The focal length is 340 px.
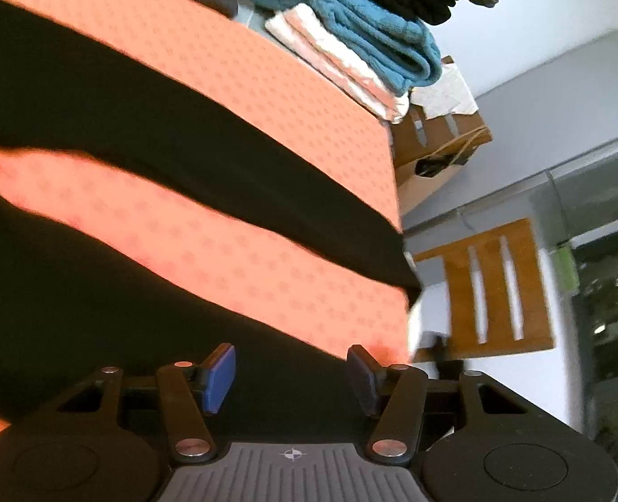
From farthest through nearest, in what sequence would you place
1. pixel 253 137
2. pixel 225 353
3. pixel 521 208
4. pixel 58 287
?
pixel 521 208, pixel 253 137, pixel 58 287, pixel 225 353

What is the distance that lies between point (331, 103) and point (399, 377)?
0.459 metres

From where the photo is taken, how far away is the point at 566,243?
4.174 feet

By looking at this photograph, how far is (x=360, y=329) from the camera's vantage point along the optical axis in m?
0.351

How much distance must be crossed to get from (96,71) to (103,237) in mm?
149

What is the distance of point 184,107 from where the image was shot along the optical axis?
269 millimetres

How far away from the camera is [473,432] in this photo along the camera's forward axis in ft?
0.197

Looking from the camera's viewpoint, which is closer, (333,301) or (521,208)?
(333,301)

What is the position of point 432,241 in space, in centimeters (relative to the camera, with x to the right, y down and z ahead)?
(48.8, -4.2, 127.0)

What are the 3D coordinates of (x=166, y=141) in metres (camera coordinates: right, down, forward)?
(-0.115, -0.090, 0.245)

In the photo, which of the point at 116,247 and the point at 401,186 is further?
the point at 401,186

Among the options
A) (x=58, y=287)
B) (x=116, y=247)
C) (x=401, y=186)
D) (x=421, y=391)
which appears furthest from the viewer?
(x=401, y=186)

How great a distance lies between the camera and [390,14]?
41.3 centimetres

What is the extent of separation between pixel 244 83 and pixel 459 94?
36.78 inches

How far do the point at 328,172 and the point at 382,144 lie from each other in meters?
0.185

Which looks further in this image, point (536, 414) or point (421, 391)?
point (421, 391)

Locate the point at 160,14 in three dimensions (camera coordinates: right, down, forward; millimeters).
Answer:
(-171, -288, 299)

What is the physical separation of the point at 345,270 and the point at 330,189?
0.093 meters

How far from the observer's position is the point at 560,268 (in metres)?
1.289

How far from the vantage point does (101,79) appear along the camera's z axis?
0.214m

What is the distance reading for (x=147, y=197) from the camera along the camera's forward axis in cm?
23.3

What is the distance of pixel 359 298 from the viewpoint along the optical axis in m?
0.365

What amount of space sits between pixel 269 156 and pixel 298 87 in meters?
0.166
